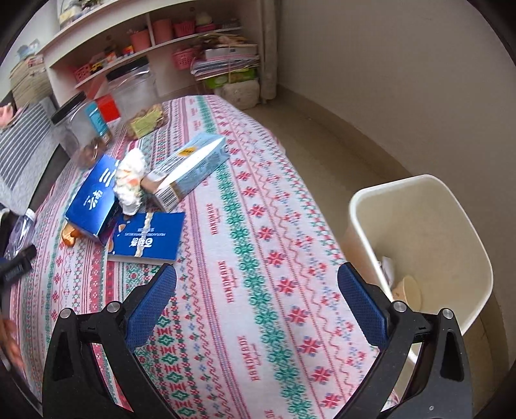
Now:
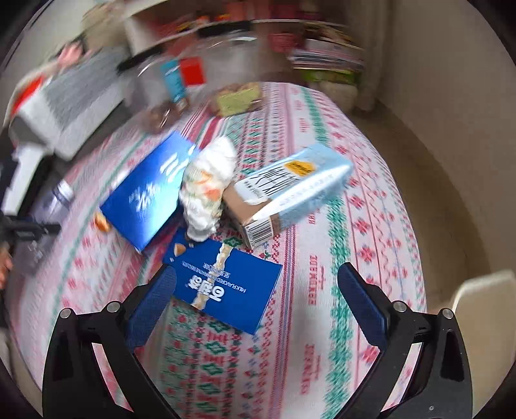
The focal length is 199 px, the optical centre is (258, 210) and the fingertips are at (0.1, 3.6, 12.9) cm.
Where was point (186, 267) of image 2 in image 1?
[127, 236]
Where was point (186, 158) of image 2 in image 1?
[115, 169]
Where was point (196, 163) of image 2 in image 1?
[120, 167]
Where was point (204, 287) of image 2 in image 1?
[140, 242]
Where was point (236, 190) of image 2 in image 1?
[148, 177]
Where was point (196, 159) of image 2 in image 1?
[119, 165]
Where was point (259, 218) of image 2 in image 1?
[163, 187]
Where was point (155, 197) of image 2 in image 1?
[100, 197]
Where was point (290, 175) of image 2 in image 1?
[181, 158]
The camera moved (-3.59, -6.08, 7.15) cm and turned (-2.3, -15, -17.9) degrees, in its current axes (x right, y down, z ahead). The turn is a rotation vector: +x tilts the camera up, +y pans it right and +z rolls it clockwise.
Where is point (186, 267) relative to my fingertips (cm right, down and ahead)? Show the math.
In image 1: (127, 236)
Lens distortion: too large to triangulate
Estimated depth ≈ 14.0 cm
Right of the camera ≈ -5.5 cm
Down from the camera ≈ 4.3 cm
Offset = (right, down, depth) - fingertips = (-5.5, 4.3, 14.0) - (0.1, 3.6, 12.9) = (-5.6, 0.7, 1.1) cm
Would the fingertips close on that exact spot? no
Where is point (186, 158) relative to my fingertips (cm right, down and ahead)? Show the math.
In image 1: (115, 169)
Lens distortion: too large to triangulate
Estimated depth ≈ 16.8 cm
Right of the camera ≈ -6.5 cm
Down from the camera ≈ -4.8 cm
Offset = (right, down, depth) - fingertips = (-6.5, -4.8, 16.8) - (0.1, 3.6, 12.9) = (-6.6, -8.4, 3.9) cm
Would the fingertips close on that exact spot? no
